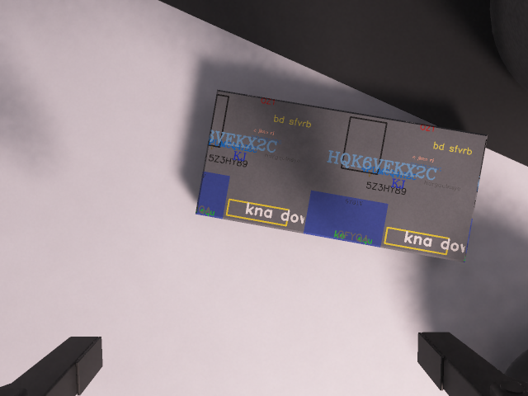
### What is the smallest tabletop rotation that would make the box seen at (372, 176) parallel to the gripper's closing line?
11°

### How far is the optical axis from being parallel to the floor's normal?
2°

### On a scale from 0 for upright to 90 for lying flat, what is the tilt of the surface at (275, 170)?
90°

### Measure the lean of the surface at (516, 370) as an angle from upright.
14°

